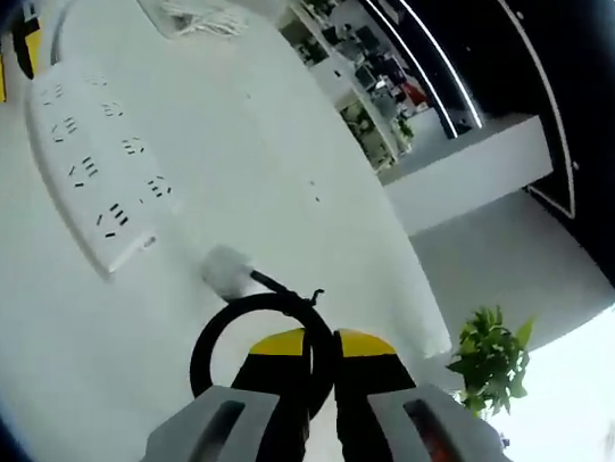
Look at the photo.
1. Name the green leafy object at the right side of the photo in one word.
Plant
2. Is the spot at pixel (229, 89) further away from the camera than the spot at pixel (497, 149)?
no
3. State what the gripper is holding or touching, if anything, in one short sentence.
The gripper is holding a black cable between its fingers.
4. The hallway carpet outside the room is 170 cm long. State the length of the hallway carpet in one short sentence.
The hallway carpet is 170 cm long.
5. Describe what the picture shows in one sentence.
A gripper with yellow-tipped black fingers holds a looped black cable with a white plug over a white table, with a white power strip nearby and an office space in the background.
6. From the camera, how far is the white charger plug at (227, 269)?
approx. 0.23 m
